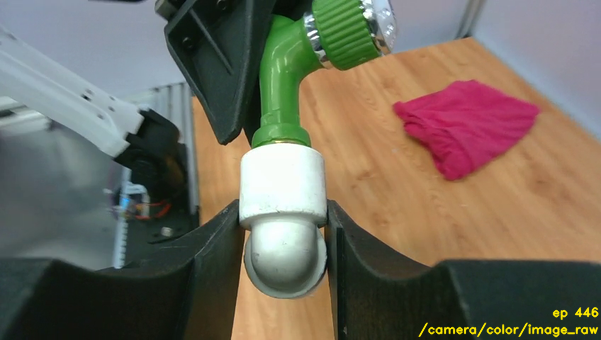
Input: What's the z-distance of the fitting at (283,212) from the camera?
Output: Looks like 12 cm.
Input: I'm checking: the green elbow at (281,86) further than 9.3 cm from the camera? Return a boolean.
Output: true
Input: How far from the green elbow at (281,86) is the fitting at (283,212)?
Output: Approximately 6 cm.
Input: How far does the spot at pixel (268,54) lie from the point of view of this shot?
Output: Around 15 cm.
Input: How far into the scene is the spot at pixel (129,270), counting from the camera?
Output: 7 cm, roughly.
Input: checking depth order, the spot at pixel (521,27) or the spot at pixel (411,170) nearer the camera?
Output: That would be the spot at pixel (411,170).
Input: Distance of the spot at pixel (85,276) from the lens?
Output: It's roughly 4 cm from the lens.
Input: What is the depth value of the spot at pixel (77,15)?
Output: Roughly 56 cm.
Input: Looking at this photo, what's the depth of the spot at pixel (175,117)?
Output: That's 65 cm.
